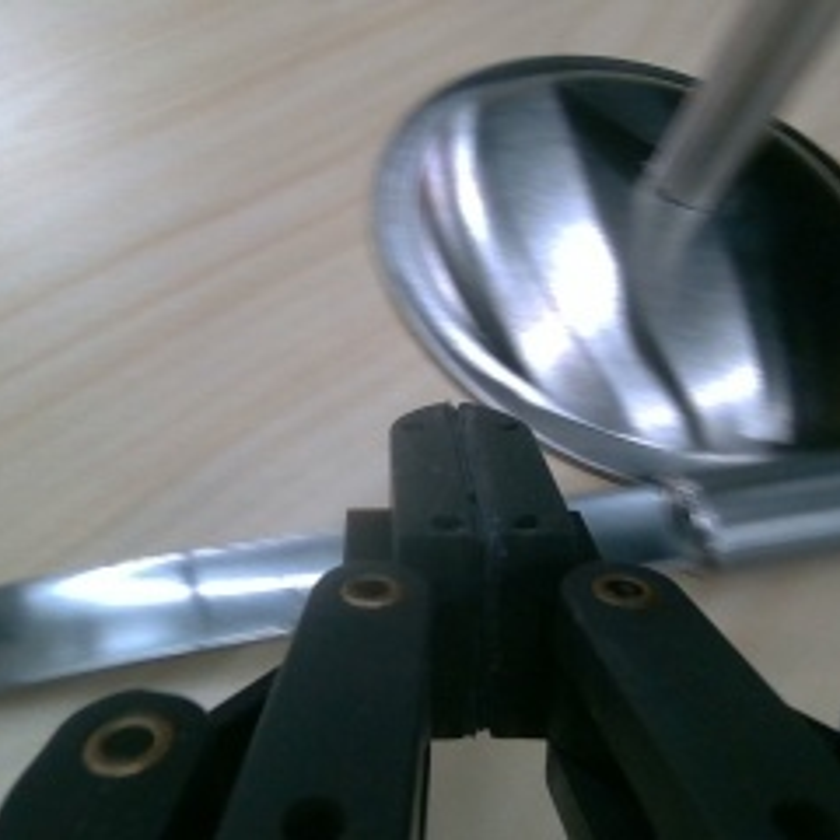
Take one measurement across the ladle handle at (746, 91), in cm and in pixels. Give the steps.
True size ~ 1.5 cm
Edges: (716, 71), (771, 108)
Size in pixels = sqrt((771 - 716)**2 + (108 - 71)**2) = 66 px
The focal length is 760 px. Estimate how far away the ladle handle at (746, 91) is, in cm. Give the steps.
Distance from the camera = focal length * true size / size in pixels = 760 * 1.5 / 66 = 17.3 cm
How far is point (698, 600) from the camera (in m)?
0.149
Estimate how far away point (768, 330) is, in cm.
18.3
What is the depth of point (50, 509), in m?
0.140
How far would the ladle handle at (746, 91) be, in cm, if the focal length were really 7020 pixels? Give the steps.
Distance from the camera = focal length * true size / size in pixels = 7020 * 1.5 / 66 = 159.5 cm
